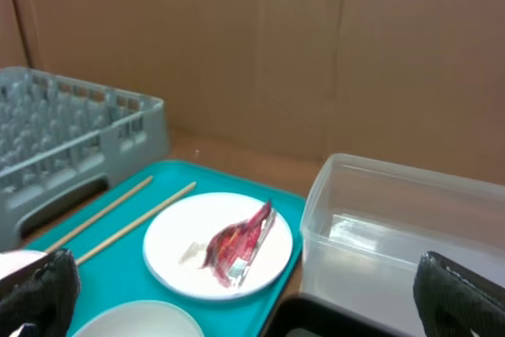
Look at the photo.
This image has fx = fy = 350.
Query: Which would be closer to the fingertips, the white plate at x=200, y=215 or the teal tray at x=118, y=282? Tell me briefly.
Result: the teal tray
